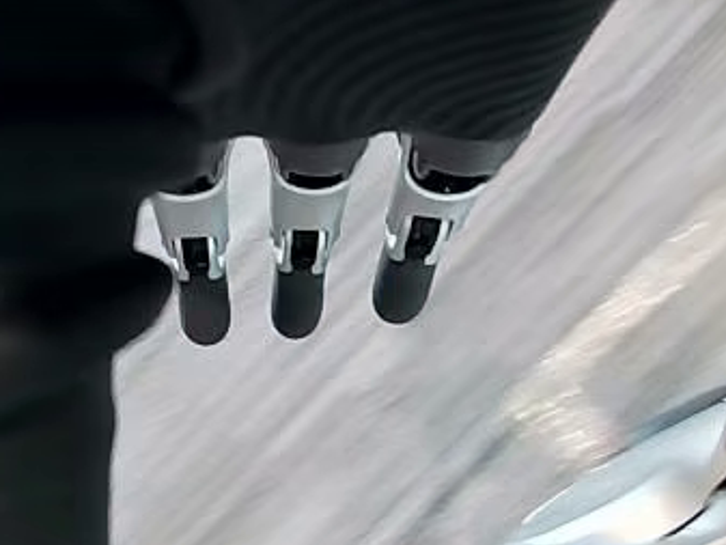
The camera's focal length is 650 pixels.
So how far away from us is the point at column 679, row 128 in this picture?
around 62.0 cm
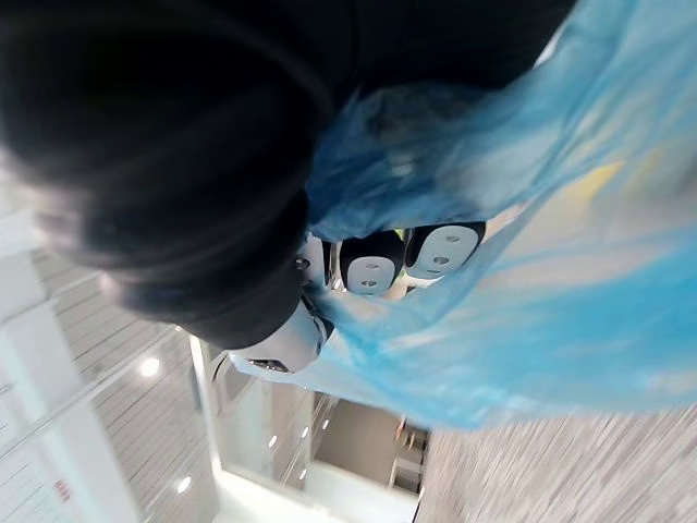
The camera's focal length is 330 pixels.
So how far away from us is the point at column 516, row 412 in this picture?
around 18.1 cm
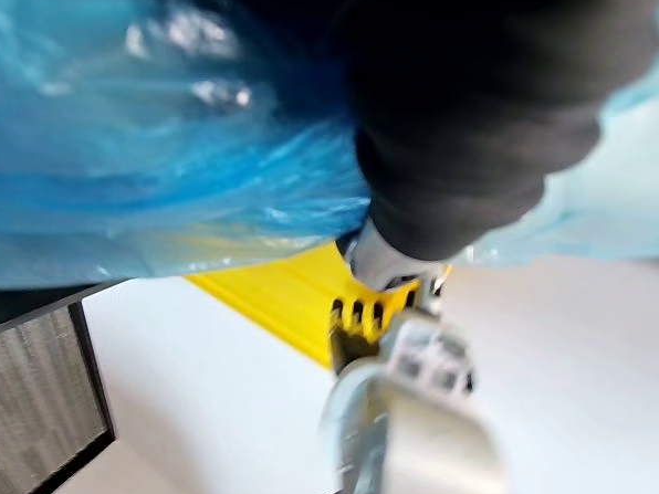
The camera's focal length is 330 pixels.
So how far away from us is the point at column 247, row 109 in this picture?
around 7.3 cm
